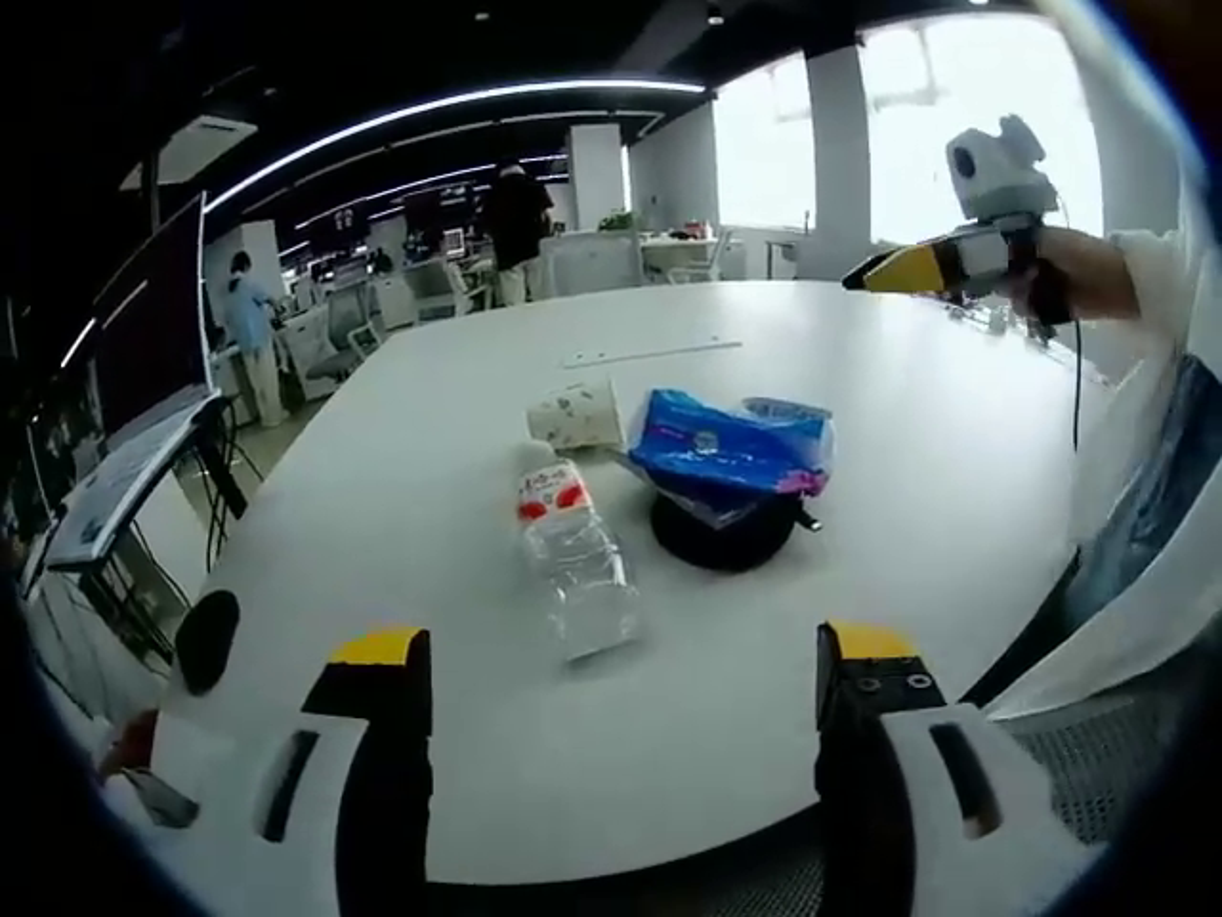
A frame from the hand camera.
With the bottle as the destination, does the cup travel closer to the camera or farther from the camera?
Closer.
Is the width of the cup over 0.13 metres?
No.
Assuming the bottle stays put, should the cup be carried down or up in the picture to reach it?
Down.
